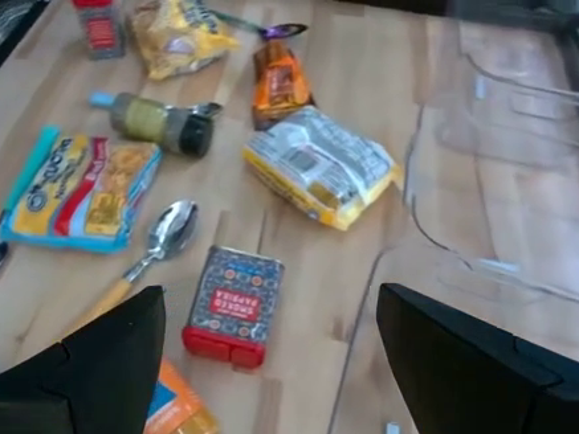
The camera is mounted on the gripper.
For alignment with the yellow-handled spoon at 172,230, would you move the gripper left or right?
Answer: left
For alignment with the packet at 323,166, would you move the gripper left or right?
Answer: right
For alignment with the small patterned box at 229,324, would you move the gripper left or right?
Answer: left
For alignment with the black cap at 196,132, would you move the gripper left or right?
Answer: left
Determine, in the wrist camera frame, whether the TCP must shift up or down to point straight at the small patterned box at 229,324.
Answer: down
After going 0.1 metres forward, am I still short of the packet at 323,166? (Y/N)
Answer: Y
For this image, determine the depth of the small patterned box at 229,324.
Answer: 0.327 metres
How far ahead of the fingertips is the black cap at 196,132, measured along the gripper's pointing direction?
Answer: 0.353 metres
